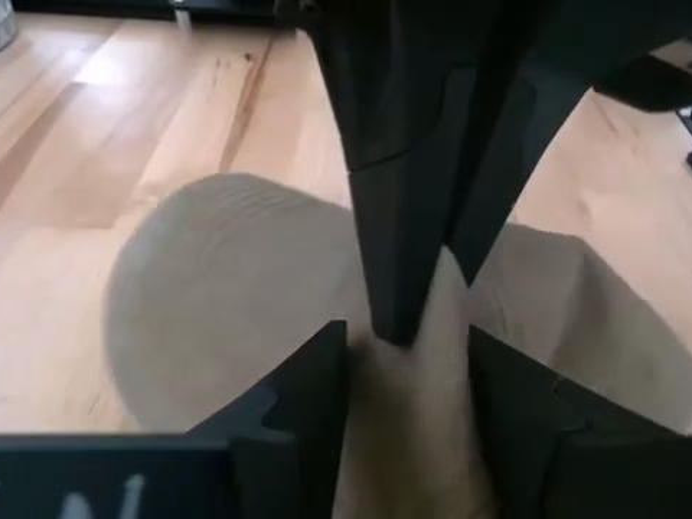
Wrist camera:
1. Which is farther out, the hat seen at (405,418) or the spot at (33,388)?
the spot at (33,388)
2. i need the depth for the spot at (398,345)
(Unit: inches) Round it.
4 in
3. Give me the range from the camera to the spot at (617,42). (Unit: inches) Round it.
3 in
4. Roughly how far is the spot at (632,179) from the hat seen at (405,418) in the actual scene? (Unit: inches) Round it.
11 in
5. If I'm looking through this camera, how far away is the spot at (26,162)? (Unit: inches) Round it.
12 in
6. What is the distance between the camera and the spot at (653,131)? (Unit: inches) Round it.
14 in
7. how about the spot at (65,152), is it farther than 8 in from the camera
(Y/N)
Y
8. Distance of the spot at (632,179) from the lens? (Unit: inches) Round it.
12 in
